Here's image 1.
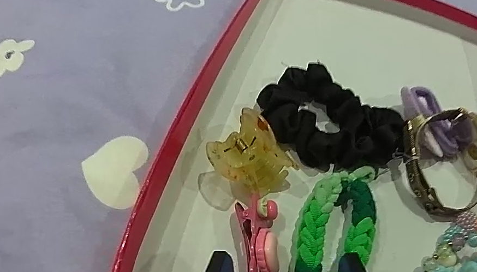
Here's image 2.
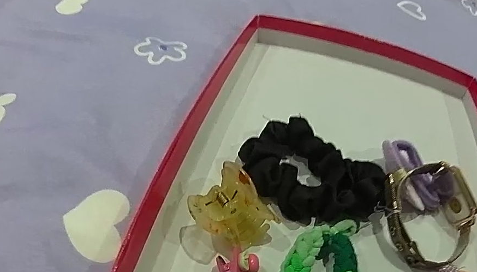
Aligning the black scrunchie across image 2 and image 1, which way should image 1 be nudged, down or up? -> Down.
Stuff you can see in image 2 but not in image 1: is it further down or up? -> Up.
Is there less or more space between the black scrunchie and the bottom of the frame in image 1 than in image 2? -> More.
